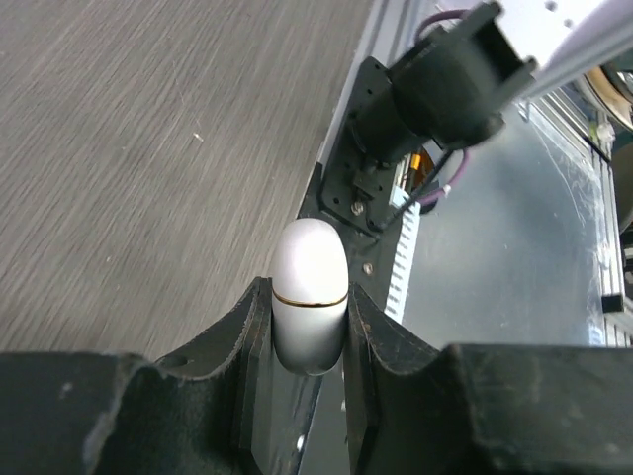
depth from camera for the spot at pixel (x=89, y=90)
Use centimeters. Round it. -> 25 centimeters.
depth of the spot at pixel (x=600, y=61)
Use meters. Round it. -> 0.54 meters.
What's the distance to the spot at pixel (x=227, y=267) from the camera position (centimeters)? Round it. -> 27 centimeters.
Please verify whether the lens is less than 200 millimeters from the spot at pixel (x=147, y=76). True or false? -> False.
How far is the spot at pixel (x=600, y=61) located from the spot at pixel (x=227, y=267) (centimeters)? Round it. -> 59 centimeters.
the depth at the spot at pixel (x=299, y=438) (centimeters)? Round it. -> 27 centimeters.
